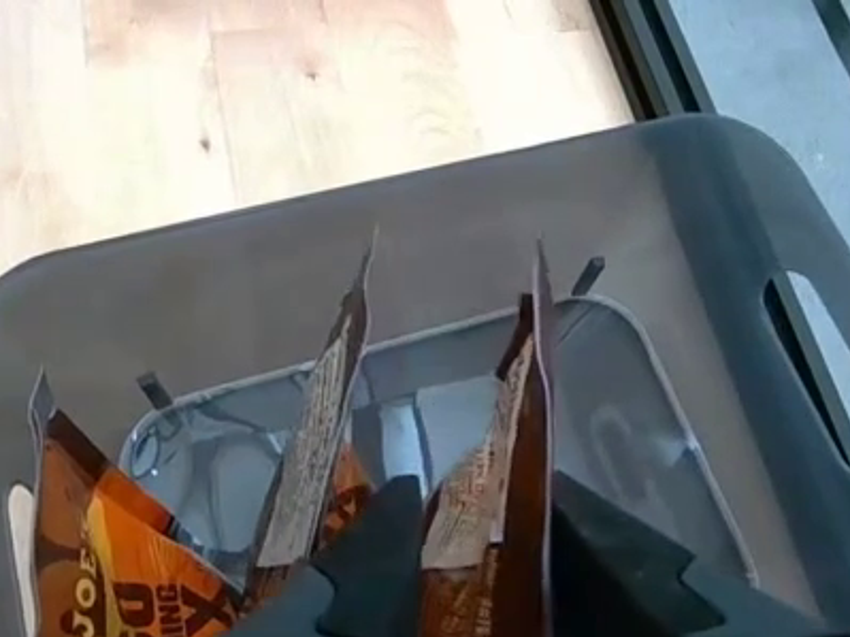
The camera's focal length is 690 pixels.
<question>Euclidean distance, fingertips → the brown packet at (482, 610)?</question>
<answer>1.0 inches from the fingertips.</answer>
